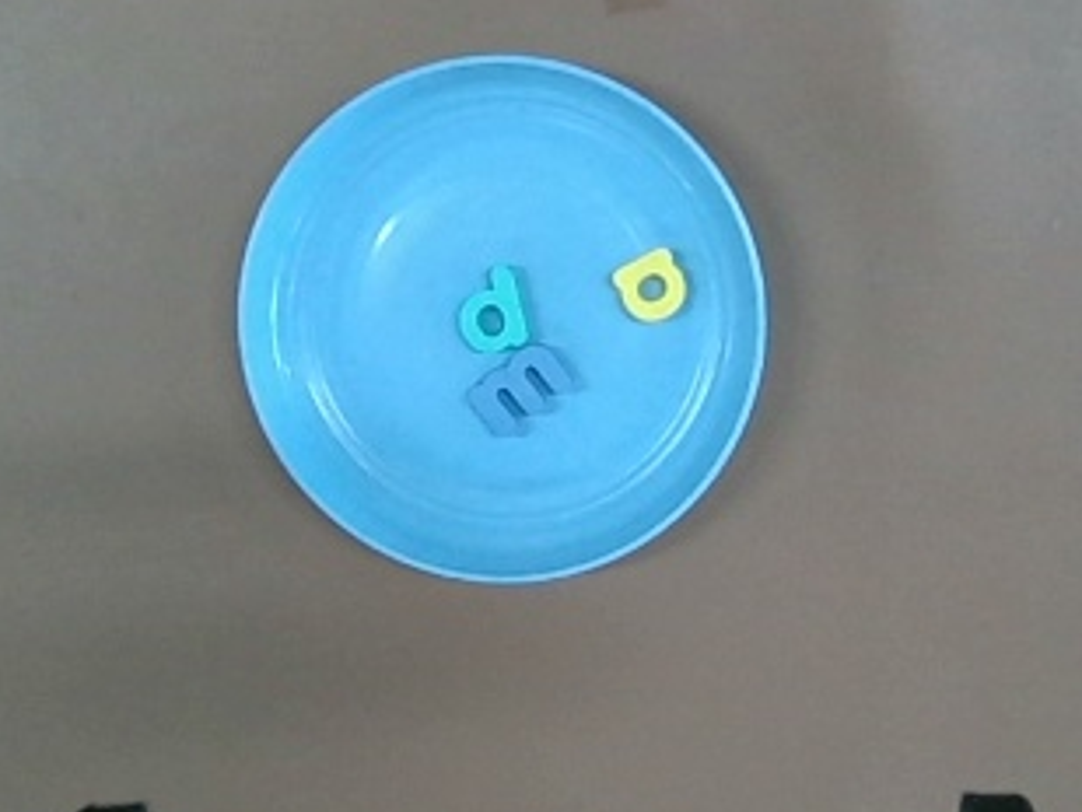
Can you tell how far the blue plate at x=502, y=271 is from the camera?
52.1 cm
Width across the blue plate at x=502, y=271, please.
19.7 cm
